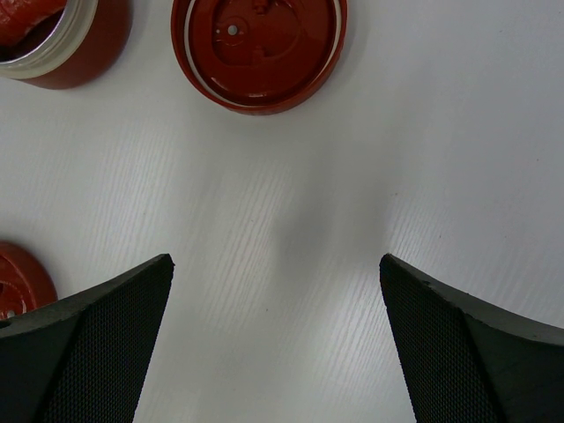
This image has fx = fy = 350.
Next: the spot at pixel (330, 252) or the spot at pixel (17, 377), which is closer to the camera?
spot at pixel (17, 377)
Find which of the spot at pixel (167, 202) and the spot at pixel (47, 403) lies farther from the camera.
spot at pixel (167, 202)
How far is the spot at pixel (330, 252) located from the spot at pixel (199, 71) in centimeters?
15.5
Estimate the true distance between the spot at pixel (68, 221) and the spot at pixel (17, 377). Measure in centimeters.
24.5
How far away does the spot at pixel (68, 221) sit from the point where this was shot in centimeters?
27.3
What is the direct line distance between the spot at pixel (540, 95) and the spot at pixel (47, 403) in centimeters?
27.8
